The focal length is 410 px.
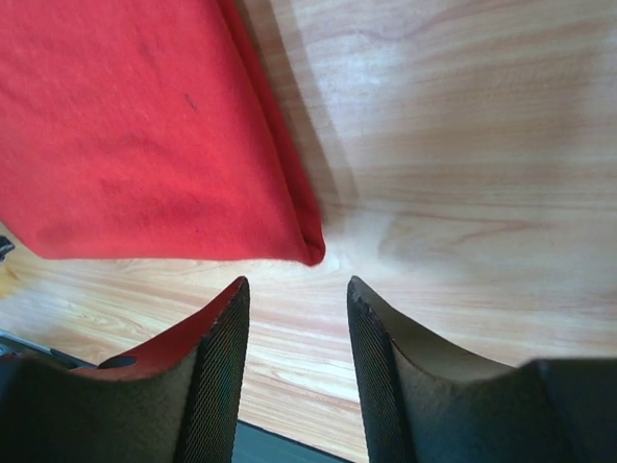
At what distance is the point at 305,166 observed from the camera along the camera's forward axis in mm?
149

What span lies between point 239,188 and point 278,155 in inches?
0.82

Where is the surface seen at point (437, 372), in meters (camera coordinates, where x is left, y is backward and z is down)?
(-0.021, -0.065, 0.023)

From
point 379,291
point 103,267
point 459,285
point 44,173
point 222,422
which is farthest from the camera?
point 103,267

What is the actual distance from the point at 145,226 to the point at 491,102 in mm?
138

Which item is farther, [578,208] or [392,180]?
[392,180]

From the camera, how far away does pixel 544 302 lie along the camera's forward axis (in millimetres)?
135

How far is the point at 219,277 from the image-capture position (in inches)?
8.55

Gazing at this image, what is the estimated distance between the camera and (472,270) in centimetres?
14.1

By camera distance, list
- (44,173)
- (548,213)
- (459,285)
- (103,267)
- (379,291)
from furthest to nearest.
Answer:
(103,267)
(44,173)
(379,291)
(459,285)
(548,213)

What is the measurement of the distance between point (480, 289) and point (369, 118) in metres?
0.072

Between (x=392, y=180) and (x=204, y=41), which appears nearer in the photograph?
(x=204, y=41)

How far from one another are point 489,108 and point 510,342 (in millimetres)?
89

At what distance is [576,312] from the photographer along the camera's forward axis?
0.131 meters

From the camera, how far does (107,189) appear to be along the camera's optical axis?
0.171m

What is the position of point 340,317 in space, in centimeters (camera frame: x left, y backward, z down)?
(-1.5, -18.8, 4.0)

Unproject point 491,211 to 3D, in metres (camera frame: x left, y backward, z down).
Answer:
(-0.057, -0.126, -0.006)

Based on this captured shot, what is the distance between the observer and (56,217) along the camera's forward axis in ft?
0.676

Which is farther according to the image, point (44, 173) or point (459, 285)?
point (44, 173)

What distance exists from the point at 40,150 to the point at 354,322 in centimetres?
16.0

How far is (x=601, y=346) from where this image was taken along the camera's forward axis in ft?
0.439

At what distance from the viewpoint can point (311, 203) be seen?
15.5cm

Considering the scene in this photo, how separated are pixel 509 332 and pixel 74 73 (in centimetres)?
18.5
